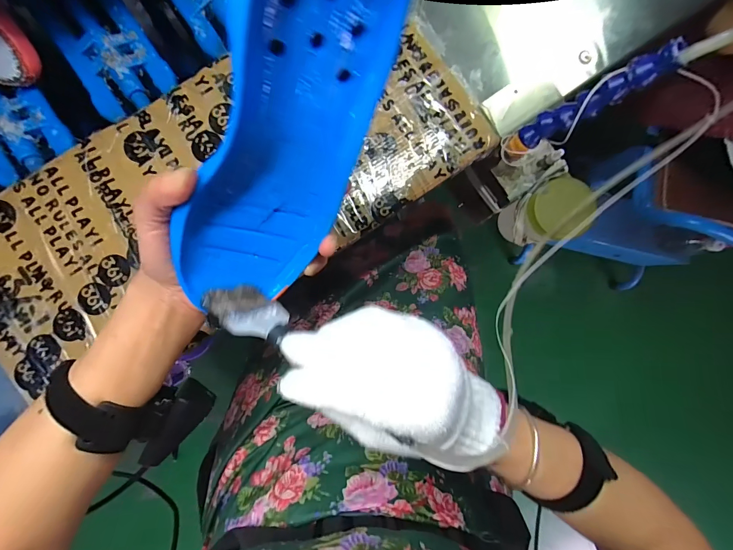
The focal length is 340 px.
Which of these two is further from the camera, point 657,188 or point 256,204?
point 657,188

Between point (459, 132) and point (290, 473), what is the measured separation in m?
0.385

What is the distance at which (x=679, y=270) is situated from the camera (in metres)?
1.002

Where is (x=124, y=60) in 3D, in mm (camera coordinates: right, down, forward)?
(-280, -248, 394)

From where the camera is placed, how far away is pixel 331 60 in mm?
170

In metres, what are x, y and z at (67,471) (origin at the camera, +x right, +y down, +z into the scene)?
(-0.205, 0.135, 0.234)

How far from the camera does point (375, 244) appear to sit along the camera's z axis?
590 millimetres

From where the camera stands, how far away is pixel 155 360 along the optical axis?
0.826ft

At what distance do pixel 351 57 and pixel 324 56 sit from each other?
0.014 meters

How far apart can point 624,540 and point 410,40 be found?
49.5cm

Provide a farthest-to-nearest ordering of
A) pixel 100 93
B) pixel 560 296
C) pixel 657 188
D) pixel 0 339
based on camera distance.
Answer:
pixel 560 296 → pixel 657 188 → pixel 100 93 → pixel 0 339

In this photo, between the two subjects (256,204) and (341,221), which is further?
(341,221)

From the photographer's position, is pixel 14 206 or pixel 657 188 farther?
pixel 657 188

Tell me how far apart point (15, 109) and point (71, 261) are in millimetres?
203

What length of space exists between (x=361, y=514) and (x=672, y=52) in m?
0.428

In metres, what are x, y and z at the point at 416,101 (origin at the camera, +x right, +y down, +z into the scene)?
(0.055, -0.192, 0.376)

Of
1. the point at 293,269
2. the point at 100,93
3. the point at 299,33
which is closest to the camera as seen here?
the point at 299,33

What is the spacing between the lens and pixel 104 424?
0.237 meters

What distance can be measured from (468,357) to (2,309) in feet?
1.774

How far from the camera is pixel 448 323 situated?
48.2 cm

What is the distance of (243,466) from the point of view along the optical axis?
35.3 cm

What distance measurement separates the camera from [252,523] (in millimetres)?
289

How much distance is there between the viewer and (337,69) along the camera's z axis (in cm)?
17.4
